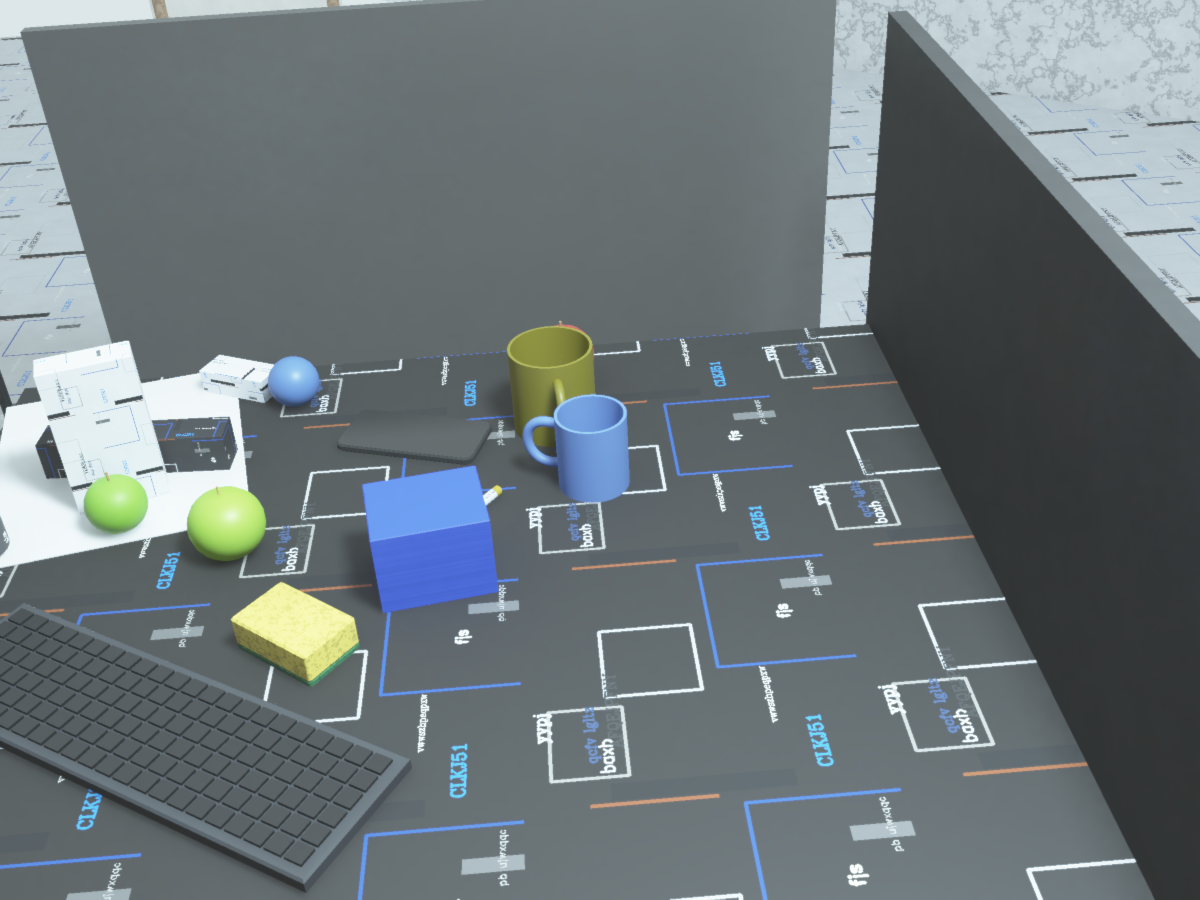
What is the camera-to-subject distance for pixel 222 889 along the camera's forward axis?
94.0 centimetres

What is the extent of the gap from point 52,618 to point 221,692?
20.8cm

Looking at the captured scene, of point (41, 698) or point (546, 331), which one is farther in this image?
point (546, 331)

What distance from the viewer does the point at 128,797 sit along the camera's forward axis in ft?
3.27

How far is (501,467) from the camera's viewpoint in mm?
1366

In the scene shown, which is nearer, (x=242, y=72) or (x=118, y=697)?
(x=118, y=697)

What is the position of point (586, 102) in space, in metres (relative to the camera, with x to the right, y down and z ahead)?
(-0.018, -0.465, 1.752)

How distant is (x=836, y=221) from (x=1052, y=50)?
1.21 m

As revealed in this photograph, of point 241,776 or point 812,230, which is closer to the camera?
point 241,776

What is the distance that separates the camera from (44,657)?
44.67 inches

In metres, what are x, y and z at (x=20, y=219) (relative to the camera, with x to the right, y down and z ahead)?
(-1.716, -0.682, 3.874)

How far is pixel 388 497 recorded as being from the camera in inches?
46.78

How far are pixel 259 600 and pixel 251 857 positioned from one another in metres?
0.27

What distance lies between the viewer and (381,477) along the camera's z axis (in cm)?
136.2

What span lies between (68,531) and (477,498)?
0.44 m

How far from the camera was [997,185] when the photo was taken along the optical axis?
3.588ft

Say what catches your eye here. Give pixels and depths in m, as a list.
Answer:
- mug (587, 454): 1.274 m
- sponge (296, 633): 1.112 m

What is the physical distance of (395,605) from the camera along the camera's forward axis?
1180 mm
